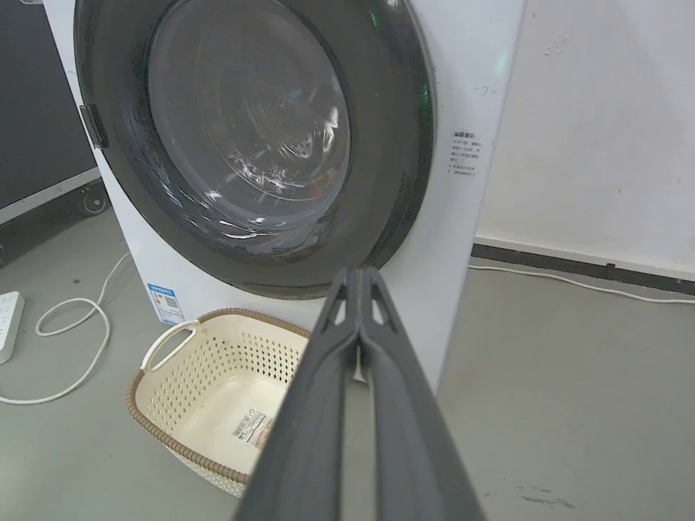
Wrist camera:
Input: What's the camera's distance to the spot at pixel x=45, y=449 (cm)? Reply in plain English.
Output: Around 59.4 centimeters.
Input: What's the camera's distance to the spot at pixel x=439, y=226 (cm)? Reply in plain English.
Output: Around 44.1 centimeters.
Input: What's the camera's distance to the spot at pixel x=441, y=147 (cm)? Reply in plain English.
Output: Around 38.8 centimeters.
